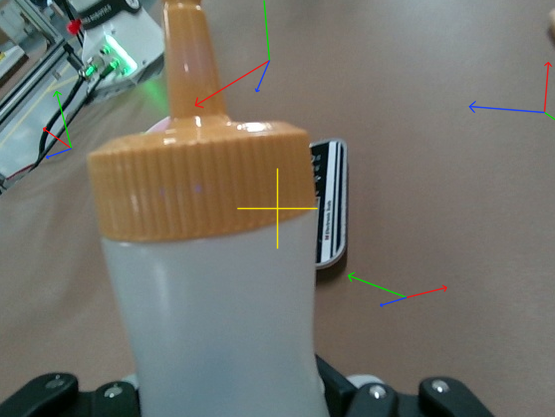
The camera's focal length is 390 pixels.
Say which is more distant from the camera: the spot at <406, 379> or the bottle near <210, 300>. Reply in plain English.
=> The spot at <406, 379>, it's more distant.
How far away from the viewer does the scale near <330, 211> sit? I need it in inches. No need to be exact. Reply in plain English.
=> Around 13 inches.
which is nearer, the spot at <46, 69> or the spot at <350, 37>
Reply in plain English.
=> The spot at <350, 37> is closer to the camera.
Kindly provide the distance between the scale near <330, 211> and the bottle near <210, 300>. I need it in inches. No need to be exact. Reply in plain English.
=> It's about 10 inches.
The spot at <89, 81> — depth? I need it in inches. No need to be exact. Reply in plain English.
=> Roughly 34 inches from the viewpoint.
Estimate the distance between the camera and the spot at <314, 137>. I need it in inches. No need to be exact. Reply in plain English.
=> 17 inches or so.
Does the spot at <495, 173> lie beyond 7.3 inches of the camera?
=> yep
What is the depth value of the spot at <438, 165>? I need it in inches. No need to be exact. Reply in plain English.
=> I'd estimate 13 inches.
